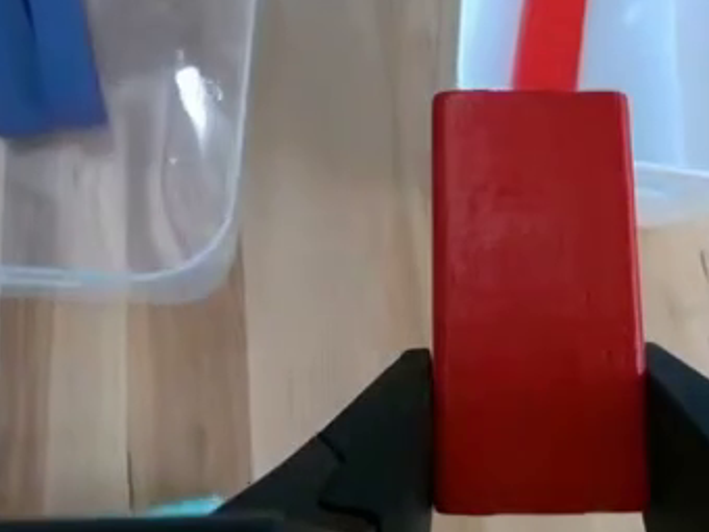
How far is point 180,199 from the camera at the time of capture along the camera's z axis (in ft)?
0.949

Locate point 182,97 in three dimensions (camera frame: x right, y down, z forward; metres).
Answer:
(-0.071, -0.072, 0.300)

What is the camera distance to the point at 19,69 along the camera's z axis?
0.912ft

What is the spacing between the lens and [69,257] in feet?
0.919

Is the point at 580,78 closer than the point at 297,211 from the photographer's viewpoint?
No

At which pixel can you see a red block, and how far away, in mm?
[536,301], 91 mm

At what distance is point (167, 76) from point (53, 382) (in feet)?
0.432

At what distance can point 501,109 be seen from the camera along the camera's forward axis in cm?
9.7

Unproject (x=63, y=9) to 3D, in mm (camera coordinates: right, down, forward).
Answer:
(-111, -99, 280)

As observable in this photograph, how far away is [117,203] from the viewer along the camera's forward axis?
28.7 centimetres

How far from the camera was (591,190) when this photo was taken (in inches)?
3.65

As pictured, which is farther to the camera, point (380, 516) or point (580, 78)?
point (580, 78)

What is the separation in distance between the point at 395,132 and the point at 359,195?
0.113ft

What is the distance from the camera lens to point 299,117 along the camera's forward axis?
0.303 m

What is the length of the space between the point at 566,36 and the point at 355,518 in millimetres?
296

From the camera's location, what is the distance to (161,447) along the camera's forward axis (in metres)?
0.266

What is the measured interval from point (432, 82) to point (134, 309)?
162 millimetres

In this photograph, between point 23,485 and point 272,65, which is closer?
point 23,485
